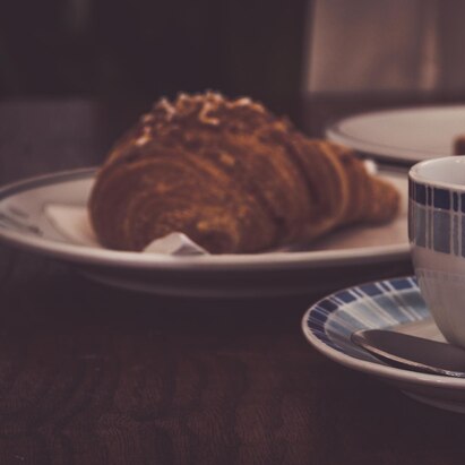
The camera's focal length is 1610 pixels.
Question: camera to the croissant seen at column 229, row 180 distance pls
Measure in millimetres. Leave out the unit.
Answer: 637

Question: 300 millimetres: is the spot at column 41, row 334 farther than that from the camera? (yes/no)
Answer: yes

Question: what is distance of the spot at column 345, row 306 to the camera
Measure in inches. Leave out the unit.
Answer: 20.8

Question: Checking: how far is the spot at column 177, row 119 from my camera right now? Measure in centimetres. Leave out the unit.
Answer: 64.9

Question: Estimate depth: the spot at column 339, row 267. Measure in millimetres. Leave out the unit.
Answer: 562

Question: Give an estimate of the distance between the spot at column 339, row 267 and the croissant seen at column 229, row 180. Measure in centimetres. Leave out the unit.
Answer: 9.3

